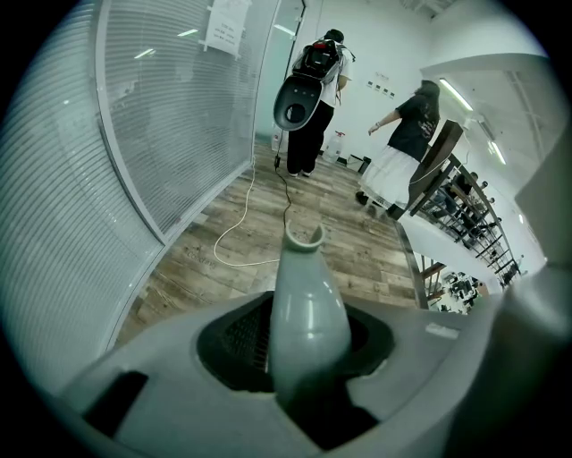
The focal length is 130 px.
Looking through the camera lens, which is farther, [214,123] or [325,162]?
[325,162]

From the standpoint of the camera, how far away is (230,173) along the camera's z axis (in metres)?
1.298

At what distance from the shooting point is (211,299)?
627 millimetres

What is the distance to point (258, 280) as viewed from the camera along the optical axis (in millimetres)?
760

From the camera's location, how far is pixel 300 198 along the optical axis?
4.516ft

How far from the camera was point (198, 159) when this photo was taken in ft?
2.661

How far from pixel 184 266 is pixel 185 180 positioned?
1.876 feet

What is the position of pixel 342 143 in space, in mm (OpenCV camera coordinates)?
(957, -1504, 2109)

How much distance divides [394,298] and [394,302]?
38mm

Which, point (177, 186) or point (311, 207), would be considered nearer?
point (177, 186)

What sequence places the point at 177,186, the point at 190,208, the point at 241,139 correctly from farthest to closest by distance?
the point at 241,139 → the point at 190,208 → the point at 177,186

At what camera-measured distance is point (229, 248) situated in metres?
0.853

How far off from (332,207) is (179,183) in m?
1.373

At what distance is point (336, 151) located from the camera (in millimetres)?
2188

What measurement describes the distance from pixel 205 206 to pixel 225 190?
27.3cm

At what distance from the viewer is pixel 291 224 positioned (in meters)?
1.103

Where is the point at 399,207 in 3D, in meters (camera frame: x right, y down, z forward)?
(1.394, -0.245, 1.436)

